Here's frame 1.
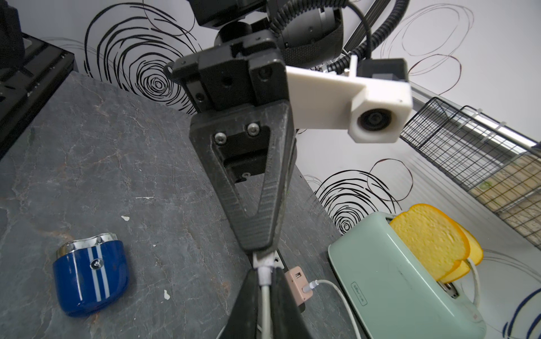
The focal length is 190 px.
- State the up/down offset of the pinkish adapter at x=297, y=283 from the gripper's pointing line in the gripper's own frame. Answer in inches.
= 6.5 down
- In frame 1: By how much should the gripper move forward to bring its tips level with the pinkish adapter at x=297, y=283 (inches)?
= 4.3
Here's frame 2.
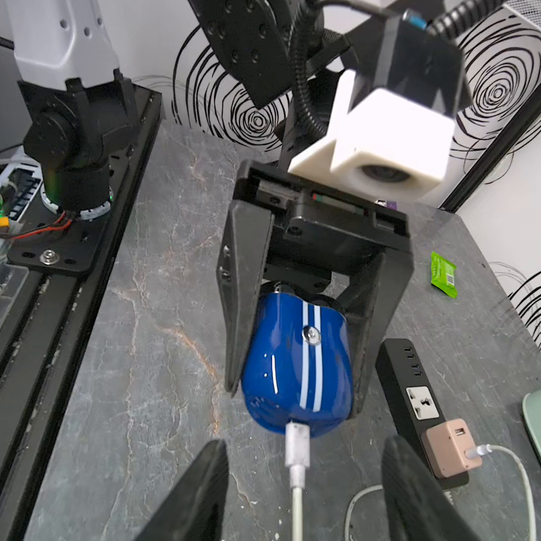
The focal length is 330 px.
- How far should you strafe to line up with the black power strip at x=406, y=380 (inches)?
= 4.6 to the right
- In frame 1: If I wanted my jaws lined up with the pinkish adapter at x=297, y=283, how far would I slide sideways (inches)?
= 1.7 to the right
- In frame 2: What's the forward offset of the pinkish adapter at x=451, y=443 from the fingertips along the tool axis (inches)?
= 5.9
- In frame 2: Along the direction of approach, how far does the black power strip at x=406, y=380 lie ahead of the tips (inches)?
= 9.3
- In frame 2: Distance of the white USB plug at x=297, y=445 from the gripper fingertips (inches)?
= 1.8
